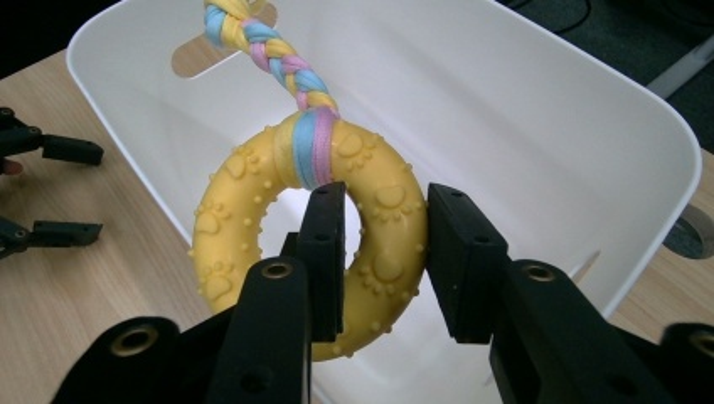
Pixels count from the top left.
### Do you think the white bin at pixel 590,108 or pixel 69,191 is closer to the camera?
Looking at the white bin at pixel 590,108 and pixel 69,191, the camera sits closer to the white bin at pixel 590,108.

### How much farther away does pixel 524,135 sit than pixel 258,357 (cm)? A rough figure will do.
The additional distance from the camera to pixel 524,135, beyond pixel 258,357, is 17 cm.

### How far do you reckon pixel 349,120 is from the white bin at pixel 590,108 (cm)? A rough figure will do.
Straight-line distance, pixel 349,120 to the white bin at pixel 590,108: 20 cm.

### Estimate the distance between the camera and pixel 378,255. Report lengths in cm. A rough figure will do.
The photo places pixel 378,255 at a depth of 9 cm.

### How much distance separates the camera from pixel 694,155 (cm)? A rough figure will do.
Measured from the camera, pixel 694,155 is 14 cm away.

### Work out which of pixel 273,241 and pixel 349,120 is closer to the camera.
Of pixel 273,241 and pixel 349,120, the camera is closer to pixel 273,241.

